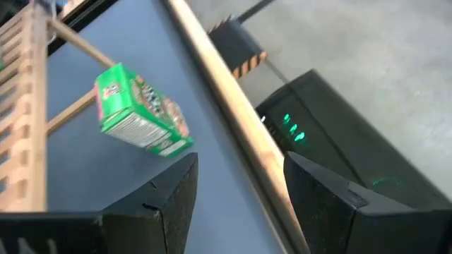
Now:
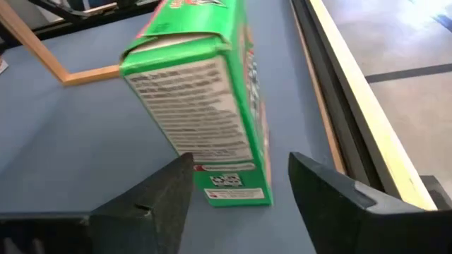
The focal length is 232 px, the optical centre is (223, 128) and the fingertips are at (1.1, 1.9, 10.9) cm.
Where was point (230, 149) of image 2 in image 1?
[156, 133]
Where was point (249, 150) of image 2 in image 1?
[164, 130]
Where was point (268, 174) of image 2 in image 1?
[185, 133]
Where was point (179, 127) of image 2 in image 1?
[132, 136]
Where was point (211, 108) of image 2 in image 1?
[139, 126]
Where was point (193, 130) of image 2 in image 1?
[138, 135]
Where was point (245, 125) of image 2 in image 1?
[156, 123]
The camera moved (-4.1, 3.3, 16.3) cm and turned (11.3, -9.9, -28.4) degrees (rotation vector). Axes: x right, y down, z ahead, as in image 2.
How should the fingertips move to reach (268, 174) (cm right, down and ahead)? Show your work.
Same point in image 1: (185, 133)
Lens distortion: small
With the camera's turn undone = (185, 133) rotated by (-11.3, 9.9, 28.4) degrees = (215, 168)
Parallax in x = 215 - 268 = -53 px
Pixels from centre = 215 - 223 = -8 px
Depth = (focal length * move right - pixels from centre * move ahead) / parallax = (232 * (-4.1) - (-8) * 16.3) / (-53) = (-951.2 - (-130.4)) / (-53) = -820.8 / (-53) = 15.5 cm
Right of the camera = (x - centre x) * depth / focal length = (268 - 223) * 15.5 / 232 = 3.0 cm
Down from the camera = (y - centre y) * depth / focal length = (174 - 128) * 15.5 / 232 = 3.1 cm
From the fingertips = (right, down, depth) - fingertips = (3.0, 3.1, 15.5) - (1.1, 1.9, 10.9) = (1.9, 1.2, 4.6) cm
Is that point where the fingertips would close? no
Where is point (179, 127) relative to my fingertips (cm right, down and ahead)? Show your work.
Same point in image 1: (132, 136)
Lens distortion: too large to triangulate
Depth ~ 10.7 cm
Right of the camera = (x - centre x) * depth / focal length = (179 - 223) * 10.7 / 232 = -2.0 cm
Down from the camera = (y - centre y) * depth / focal length = (127 - 128) * 10.7 / 232 = 0.0 cm
From the fingertips = (right, down, depth) - fingertips = (-2.0, 0.0, 10.7) - (1.1, 1.9, 10.9) = (-3.1, -1.9, -0.2) cm
Is that point where the fingertips would close? no
